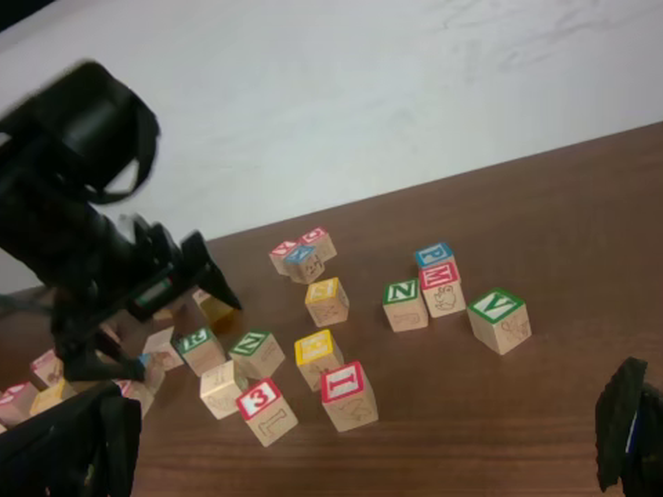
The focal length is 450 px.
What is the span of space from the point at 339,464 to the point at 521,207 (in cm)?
32.4

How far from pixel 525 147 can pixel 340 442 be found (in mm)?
441

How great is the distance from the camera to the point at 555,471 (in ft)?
0.77

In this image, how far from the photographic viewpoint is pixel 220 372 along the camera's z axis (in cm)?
36.9

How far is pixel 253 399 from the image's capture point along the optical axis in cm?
32.4

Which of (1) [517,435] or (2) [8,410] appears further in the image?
(2) [8,410]

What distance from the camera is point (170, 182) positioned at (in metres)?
0.71

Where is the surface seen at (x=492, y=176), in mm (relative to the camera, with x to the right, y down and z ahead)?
(204, -92, 560)

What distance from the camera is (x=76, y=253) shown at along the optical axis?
0.993 feet

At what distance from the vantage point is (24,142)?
27.7 cm

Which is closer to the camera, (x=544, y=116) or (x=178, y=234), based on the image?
(x=544, y=116)

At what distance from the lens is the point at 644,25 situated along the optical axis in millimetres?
467

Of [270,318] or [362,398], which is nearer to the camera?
[362,398]

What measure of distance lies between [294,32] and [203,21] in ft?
0.39

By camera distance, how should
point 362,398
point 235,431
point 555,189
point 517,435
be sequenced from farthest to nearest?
1. point 555,189
2. point 235,431
3. point 362,398
4. point 517,435

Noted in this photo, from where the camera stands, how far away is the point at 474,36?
1.665 feet

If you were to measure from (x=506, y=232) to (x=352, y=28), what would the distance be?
0.989 ft

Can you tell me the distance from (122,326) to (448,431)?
0.46 meters

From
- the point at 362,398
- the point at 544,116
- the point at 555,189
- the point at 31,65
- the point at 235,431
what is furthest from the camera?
the point at 31,65

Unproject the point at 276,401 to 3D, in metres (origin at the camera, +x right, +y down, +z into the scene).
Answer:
(-0.038, 0.108, 0.320)

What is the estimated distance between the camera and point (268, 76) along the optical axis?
0.58m

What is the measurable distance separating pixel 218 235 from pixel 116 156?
44.6cm

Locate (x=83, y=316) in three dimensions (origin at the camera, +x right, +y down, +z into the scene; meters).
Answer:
(-0.178, 0.049, 0.328)
